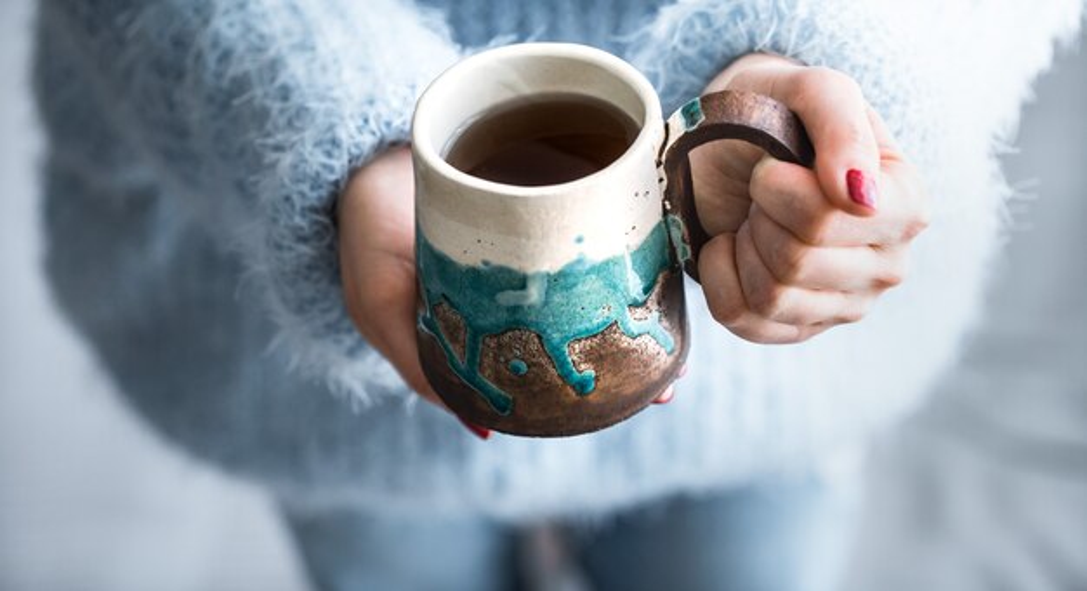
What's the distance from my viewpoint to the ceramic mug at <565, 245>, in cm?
55.6 centimetres.
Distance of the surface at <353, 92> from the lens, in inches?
26.2 inches.
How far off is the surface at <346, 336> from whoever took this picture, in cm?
72.6 centimetres.
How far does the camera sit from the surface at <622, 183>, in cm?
55.1 centimetres.
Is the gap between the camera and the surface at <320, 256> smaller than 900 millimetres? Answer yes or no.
Yes.
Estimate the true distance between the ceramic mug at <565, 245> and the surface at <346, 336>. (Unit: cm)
19.0 centimetres.
